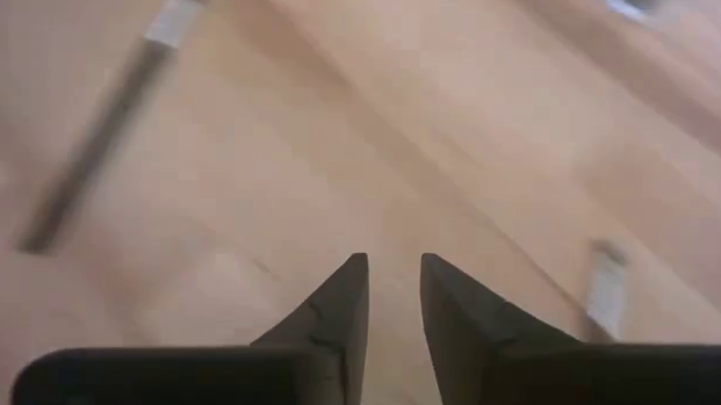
Estimate the camera's range to point 538,44. Give it in meters.
0.202 m
Find the distance between the blurred brush @ 99,146 and the camera. Give it in meters.
0.161 m
i need the depth for point 67,269
Give it in meters.
0.145 m
Which is the far one, point 416,31 or point 348,224?
Point 416,31
What distance separates point 354,122 from the camera, in meters?
0.177 m
Not the pixel distance, the real one: how far is point 354,122 from the blurred brush @ 99,146, in meters?
0.112 m
Depth reading at point 42,16, in meters?
0.179 m
What's the spatial distance between point 348,224 and point 416,31, in meters?
0.110 m
